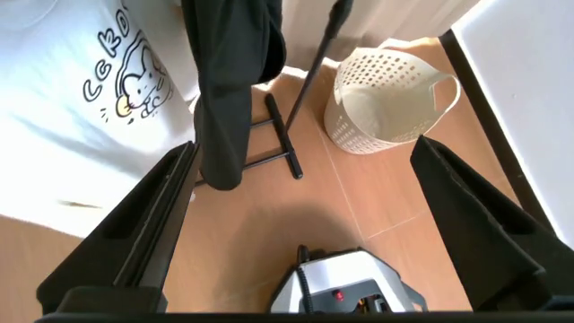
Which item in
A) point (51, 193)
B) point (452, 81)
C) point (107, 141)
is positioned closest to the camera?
point (51, 193)

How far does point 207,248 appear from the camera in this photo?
1185 millimetres

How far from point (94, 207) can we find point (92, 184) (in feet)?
0.114

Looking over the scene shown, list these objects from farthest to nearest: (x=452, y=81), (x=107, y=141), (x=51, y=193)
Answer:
(x=452, y=81), (x=107, y=141), (x=51, y=193)

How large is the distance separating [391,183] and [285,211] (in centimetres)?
51.2

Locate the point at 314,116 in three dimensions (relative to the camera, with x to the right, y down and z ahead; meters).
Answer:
(0.146, -0.218, 1.402)

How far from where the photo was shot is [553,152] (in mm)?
1207

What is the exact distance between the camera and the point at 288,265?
3.961ft

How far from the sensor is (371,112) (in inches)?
54.44

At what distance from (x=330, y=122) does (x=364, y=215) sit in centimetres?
44.0

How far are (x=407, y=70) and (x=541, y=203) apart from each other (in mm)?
873

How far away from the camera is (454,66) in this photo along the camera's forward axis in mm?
1529

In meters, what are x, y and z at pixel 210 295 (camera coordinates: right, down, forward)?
(-0.282, 0.515, 1.133)

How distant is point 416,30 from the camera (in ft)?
4.428

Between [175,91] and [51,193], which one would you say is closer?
[51,193]

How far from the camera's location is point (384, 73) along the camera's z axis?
1.250 m

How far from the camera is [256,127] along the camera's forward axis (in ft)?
4.349

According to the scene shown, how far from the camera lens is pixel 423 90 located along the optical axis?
116.8 cm

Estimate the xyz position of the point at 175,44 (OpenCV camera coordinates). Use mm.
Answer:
(-244, -265, 663)

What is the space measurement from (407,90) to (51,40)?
3.995ft

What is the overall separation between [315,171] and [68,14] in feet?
3.604

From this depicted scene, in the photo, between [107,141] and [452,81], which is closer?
[107,141]

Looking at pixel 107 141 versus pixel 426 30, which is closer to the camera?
pixel 107 141
